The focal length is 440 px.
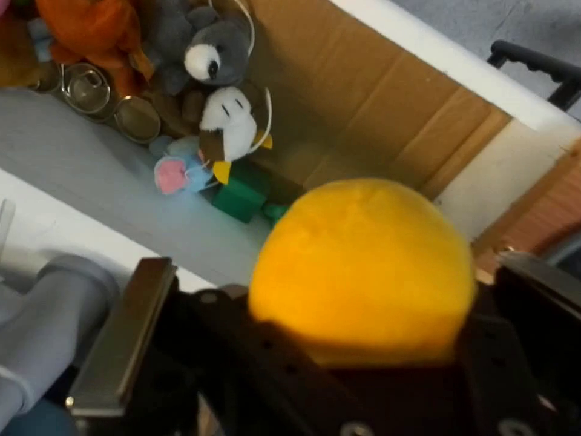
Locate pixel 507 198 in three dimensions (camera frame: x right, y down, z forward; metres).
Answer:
(0.101, -0.009, 0.216)

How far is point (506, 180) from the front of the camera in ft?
0.718

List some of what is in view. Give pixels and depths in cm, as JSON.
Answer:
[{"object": "yellow plushie", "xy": [364, 272], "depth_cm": 10.0}]

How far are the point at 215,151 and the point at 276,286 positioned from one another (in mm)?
161

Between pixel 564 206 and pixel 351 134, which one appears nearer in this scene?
pixel 564 206

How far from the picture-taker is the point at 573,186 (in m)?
0.194

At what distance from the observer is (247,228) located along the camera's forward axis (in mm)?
289

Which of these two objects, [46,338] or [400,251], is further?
[46,338]

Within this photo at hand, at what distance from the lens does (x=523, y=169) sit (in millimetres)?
213

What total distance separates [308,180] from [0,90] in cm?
20.1

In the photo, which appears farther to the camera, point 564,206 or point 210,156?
point 210,156

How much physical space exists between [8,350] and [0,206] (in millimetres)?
85

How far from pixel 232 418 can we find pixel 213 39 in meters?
0.207

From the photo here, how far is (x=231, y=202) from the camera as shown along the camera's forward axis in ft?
0.930

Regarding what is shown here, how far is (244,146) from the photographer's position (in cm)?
25.8

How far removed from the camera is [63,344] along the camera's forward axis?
0.700 feet

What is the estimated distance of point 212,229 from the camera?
27.0 cm

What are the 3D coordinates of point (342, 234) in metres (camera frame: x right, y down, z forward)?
(0.012, 0.004, 0.106)
